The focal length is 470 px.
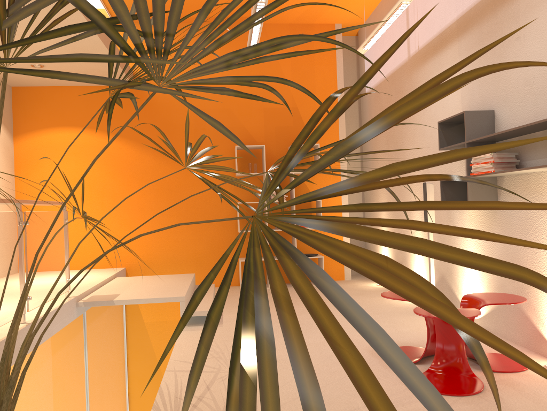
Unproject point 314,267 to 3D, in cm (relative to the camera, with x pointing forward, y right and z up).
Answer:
(78, 7, -10)

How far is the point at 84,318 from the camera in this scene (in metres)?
4.85

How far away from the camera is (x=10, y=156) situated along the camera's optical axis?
21.3 feet

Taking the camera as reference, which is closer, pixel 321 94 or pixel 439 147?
pixel 439 147

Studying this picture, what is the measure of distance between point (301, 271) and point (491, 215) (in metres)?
3.64

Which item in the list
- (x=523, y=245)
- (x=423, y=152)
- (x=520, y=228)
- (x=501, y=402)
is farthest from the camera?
(x=423, y=152)

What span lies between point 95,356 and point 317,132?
5055 millimetres

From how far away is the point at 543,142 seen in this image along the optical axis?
10.7 ft

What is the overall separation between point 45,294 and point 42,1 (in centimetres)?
335

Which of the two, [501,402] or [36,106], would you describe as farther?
[36,106]

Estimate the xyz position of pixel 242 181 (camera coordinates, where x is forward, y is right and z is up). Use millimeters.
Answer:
(2702, -178, 139)

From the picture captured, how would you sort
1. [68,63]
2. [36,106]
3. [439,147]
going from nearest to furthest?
[439,147] < [68,63] < [36,106]

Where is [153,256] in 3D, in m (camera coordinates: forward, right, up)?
(6.80, -1.73, -0.73)

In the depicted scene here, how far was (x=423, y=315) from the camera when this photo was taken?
2822 millimetres

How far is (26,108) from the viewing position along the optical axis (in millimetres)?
6642

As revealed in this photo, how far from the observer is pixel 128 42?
6.80 metres

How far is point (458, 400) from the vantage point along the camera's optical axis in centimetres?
267

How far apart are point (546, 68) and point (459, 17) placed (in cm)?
138

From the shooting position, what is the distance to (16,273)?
331 centimetres

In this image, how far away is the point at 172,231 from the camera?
6.84 metres

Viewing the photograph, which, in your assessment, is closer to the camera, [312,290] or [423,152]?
[312,290]

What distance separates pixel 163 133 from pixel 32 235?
5.75ft

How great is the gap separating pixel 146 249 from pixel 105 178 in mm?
1168
